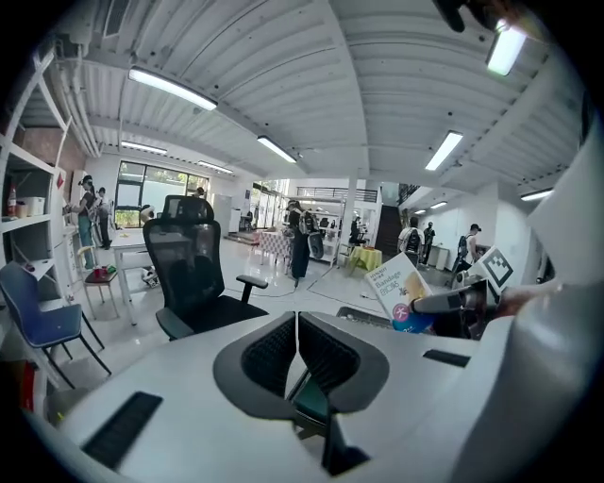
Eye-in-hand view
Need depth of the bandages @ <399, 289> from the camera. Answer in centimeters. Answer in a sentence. The bandages @ <399, 289> lies at roughly 20.4 centimeters from the camera.
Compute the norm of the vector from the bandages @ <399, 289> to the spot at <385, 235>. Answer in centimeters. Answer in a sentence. The distance of the bandages @ <399, 289> from the spot at <385, 235> is about 553.9 centimeters.
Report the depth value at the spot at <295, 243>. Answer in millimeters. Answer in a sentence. The spot at <295, 243> appears at a camera distance of 2514 millimeters.
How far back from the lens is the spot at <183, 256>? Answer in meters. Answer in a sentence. In this image, the depth of the spot at <183, 256> is roughly 0.701 meters.
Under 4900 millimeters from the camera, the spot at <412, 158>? Yes
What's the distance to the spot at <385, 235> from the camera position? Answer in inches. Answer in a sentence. The spot at <385, 235> is at a depth of 189.3 inches.
